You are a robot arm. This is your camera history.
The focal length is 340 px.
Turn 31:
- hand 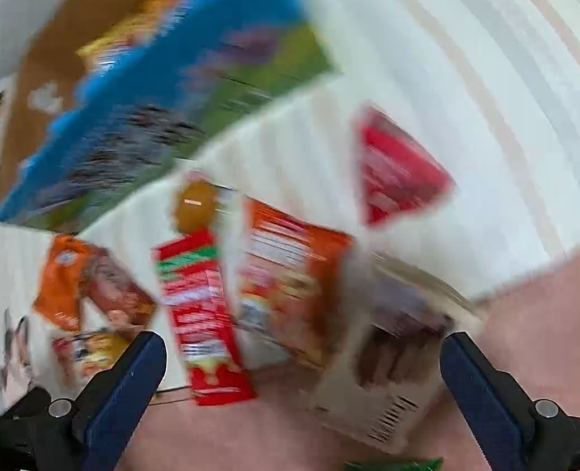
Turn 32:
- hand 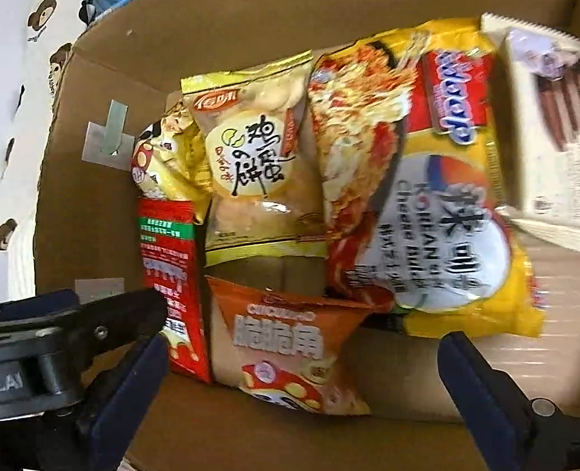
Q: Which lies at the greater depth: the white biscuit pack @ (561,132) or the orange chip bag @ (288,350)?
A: the orange chip bag
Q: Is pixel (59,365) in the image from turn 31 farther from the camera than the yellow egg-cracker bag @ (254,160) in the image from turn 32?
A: yes
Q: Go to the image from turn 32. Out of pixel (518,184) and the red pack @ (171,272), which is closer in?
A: pixel (518,184)
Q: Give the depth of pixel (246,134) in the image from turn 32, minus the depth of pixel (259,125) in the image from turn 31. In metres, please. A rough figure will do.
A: -0.06 m
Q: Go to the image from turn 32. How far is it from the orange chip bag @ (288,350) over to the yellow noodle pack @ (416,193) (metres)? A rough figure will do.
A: 0.10 m
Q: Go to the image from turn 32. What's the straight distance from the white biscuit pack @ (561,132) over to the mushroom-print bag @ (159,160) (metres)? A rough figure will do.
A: 0.21 m
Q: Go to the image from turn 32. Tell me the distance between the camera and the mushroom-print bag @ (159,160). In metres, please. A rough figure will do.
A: 0.20 m
